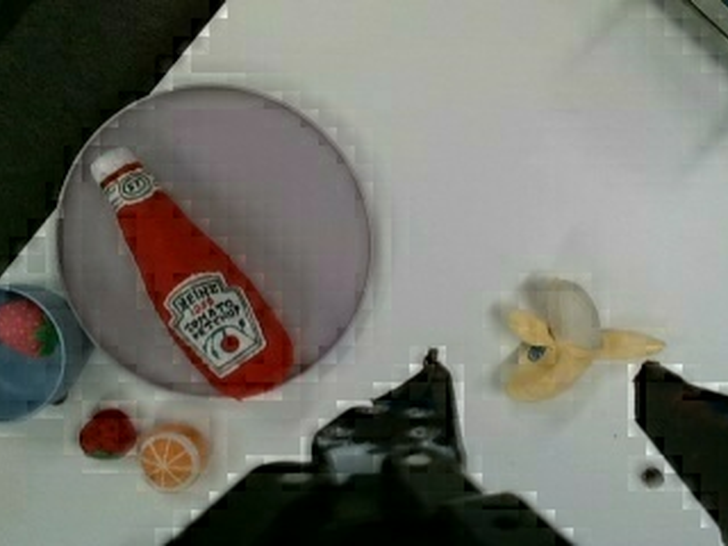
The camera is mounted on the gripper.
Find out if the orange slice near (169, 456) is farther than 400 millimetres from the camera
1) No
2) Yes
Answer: 2
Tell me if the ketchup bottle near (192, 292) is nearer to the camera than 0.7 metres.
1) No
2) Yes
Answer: 2
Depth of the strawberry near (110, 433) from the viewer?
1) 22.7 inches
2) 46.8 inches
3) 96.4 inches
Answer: 1
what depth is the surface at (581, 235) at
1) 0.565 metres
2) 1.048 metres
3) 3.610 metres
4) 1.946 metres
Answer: 1
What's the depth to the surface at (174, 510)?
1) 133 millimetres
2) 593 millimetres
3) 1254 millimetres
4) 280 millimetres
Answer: 2
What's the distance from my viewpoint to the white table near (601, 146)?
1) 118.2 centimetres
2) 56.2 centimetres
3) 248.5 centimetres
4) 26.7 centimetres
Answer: 2
